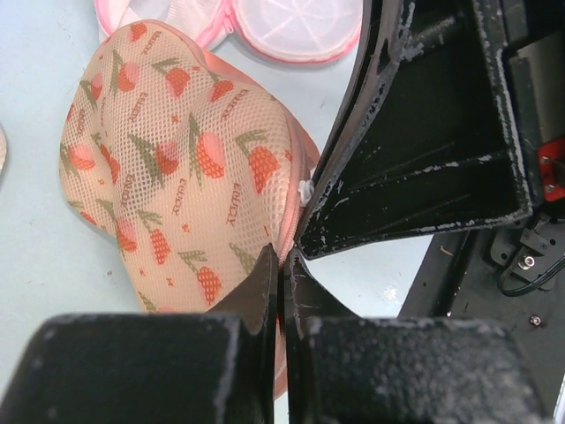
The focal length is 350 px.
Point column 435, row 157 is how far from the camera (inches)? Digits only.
4.5
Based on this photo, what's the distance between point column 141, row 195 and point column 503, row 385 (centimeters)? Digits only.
22.6
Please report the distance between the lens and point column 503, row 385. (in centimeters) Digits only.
3.1
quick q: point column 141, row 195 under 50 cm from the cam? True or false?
true
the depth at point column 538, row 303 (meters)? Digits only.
0.326
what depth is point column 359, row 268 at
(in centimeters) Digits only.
32.6
